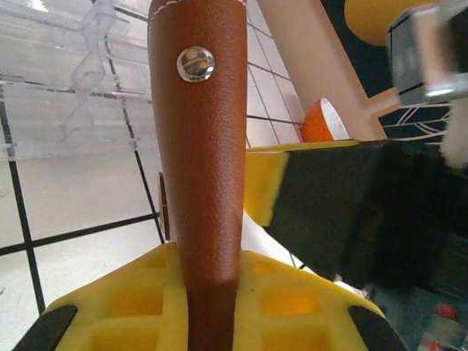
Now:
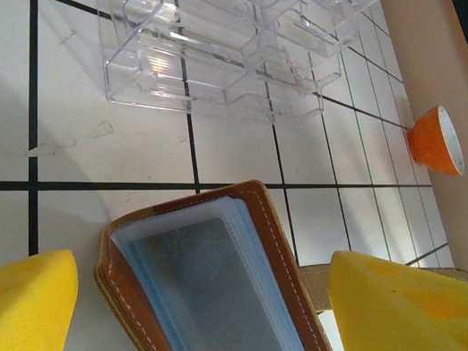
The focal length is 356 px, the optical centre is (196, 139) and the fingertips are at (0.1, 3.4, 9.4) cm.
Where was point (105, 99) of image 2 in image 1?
out of view
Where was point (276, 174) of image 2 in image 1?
[145, 204]
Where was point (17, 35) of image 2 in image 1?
out of view
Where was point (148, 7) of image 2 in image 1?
out of view
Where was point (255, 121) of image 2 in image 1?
[110, 151]
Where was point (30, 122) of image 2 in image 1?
out of view
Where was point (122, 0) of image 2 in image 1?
out of view
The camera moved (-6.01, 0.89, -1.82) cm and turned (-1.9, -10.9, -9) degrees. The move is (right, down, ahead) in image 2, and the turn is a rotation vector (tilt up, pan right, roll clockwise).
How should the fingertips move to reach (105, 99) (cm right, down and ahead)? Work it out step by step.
Match in image 1: out of view, so can't triangulate
Depth ~ 19.0 cm
Right of the camera = (x - centre x) * depth / focal length = (105 - 196) * 19.0 / 356 = -4.9 cm
Down from the camera = (y - centre y) * depth / focal length = (99 - 139) * 19.0 / 356 = -2.1 cm
Offset = (right, down, depth) - fingertips = (-4.9, -2.1, 19.0) - (0.1, 3.4, 9.4) = (-5.0, -5.5, 9.6) cm
Between the fingers? no
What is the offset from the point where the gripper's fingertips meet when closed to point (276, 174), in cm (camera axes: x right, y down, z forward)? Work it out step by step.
Match in image 1: (145, 204)
Lens distortion: small
With the camera's turn undone = (145, 204) rotated by (1.9, 10.9, 9) degrees = (204, 188)
Disparity in x = 204 - 276 = -72 px
Pixels from centre = 204 - 196 = 8 px
Depth = (focal length * move right - pixels from centre * move ahead) / disparity = (356 * (-6.01) - 8 * (-1.82)) / (-72) = (-2139.56 - (-14.56)) / (-72) = -2125 / (-72) = 29.5 cm
Right of the camera = (x - centre x) * depth / focal length = (276 - 196) * 29.5 / 356 = 6.6 cm
Down from the camera = (y - centre y) * depth / focal length = (174 - 139) * 29.5 / 356 = 2.9 cm
Offset = (right, down, depth) - fingertips = (6.6, 2.9, 29.5) - (0.1, 3.4, 9.4) = (6.5, -0.5, 20.1) cm
Between the fingers? no
